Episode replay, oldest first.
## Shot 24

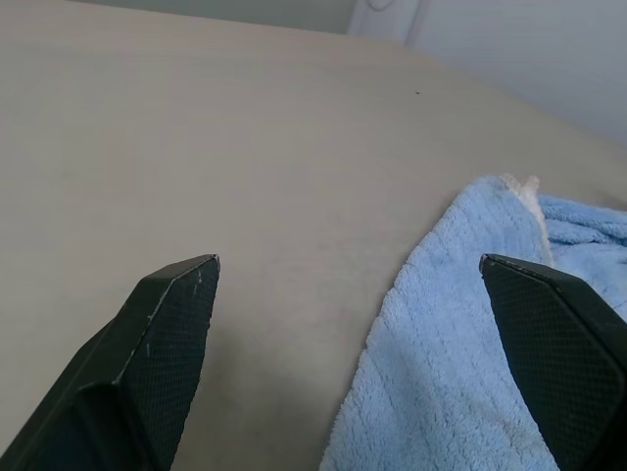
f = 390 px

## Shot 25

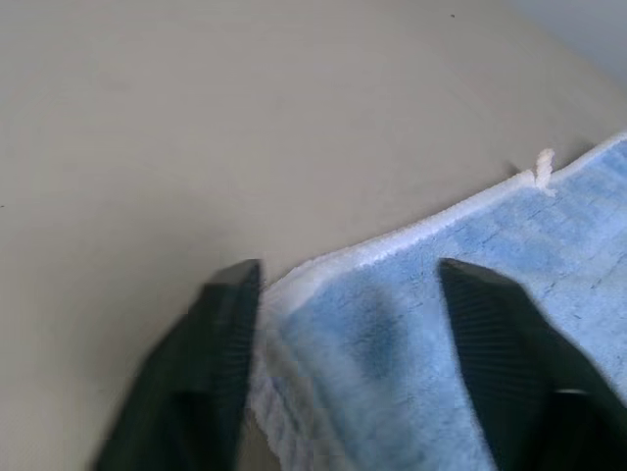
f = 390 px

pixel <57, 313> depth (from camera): 0.116 m
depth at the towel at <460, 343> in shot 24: 0.175 m
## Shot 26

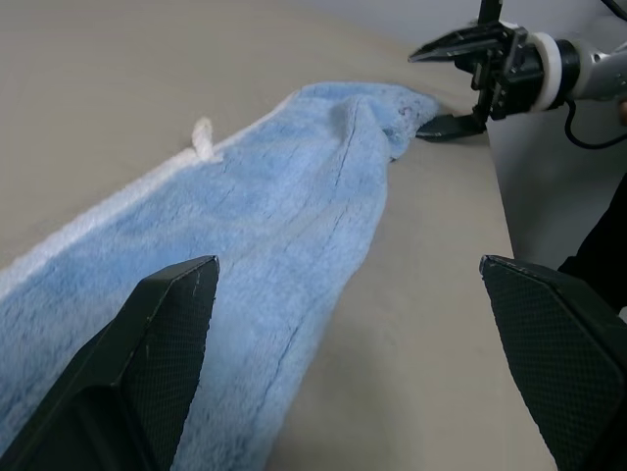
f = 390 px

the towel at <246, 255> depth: 0.166 m
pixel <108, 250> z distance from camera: 0.149 m
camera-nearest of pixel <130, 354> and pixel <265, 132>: Pixel <130, 354>
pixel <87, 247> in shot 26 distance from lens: 0.150 m
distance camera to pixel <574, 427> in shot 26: 0.067 m
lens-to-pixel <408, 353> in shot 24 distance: 0.162 m
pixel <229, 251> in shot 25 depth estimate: 0.146 m
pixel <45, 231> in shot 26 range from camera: 0.165 m
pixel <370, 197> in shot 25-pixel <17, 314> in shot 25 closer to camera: Pixel <17, 314> in shot 25
